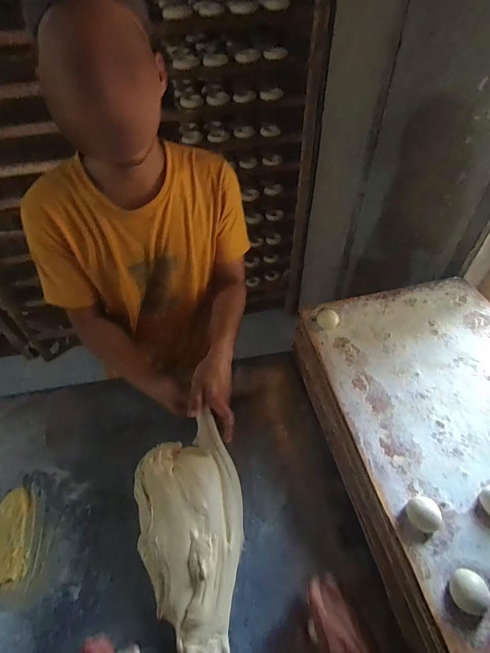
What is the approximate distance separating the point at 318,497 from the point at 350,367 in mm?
249

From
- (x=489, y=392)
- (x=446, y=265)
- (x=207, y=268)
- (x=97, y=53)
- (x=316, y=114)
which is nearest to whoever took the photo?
(x=97, y=53)

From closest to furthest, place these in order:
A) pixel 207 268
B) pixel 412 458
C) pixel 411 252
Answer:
1. pixel 412 458
2. pixel 207 268
3. pixel 411 252

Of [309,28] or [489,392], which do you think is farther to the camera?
[309,28]

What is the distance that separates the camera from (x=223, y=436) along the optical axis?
66.3 centimetres

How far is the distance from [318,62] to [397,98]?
44.7 cm

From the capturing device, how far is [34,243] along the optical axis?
2.159 ft

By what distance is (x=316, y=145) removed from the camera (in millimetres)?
1419

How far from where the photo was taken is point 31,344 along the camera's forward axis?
1843mm

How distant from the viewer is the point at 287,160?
4.795 ft

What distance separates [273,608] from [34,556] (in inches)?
16.21

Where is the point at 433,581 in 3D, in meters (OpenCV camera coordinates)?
(0.253, 0.341, 0.463)

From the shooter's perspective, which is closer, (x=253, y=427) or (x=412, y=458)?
(x=412, y=458)

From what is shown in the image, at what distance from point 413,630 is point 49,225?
0.878 metres

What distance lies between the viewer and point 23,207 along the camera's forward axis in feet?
2.061

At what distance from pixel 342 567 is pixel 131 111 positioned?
0.796 meters

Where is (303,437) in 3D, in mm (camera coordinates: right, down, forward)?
(123, 231, 715)

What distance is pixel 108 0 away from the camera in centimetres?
41.3

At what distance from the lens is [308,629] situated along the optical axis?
51.1 centimetres

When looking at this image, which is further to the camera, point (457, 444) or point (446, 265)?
point (446, 265)

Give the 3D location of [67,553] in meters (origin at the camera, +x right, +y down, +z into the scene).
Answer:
(-0.302, 0.388, 0.589)

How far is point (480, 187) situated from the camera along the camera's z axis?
734mm

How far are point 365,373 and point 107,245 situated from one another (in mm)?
555
